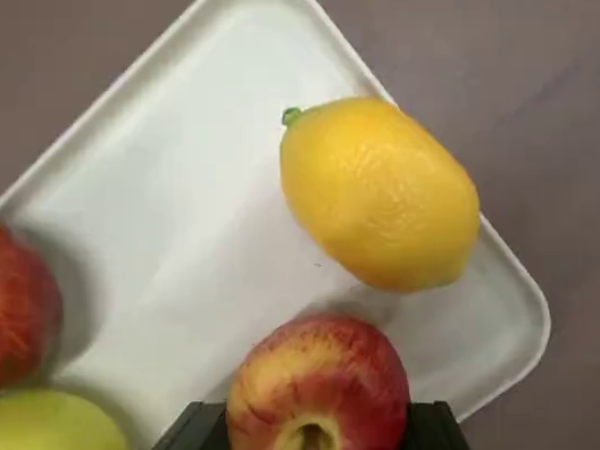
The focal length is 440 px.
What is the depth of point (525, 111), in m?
0.197
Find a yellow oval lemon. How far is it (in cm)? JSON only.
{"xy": [381, 193], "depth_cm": 14.7}
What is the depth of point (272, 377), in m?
0.124
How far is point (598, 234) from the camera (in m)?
0.205
